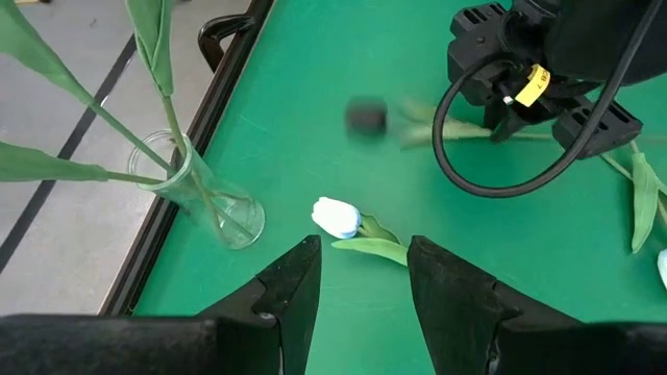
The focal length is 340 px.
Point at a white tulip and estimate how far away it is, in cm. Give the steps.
Pixel: (337, 217)
Opposite edges: (314, 206), (358, 228)
Apparent size = sqrt((358 - 314)^2 + (228 - 206)^2) = 49 px
Real size: about 4.8 cm
Distance = focal length * real size / apparent size = 340 * 4.8 / 49 = 33.3 cm
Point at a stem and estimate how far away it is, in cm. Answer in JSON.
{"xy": [96, 107], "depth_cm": 21.3}
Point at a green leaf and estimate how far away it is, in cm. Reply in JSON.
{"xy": [376, 246], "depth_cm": 31.0}
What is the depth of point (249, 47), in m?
0.472
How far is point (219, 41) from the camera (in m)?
0.468
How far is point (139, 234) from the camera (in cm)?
35.8
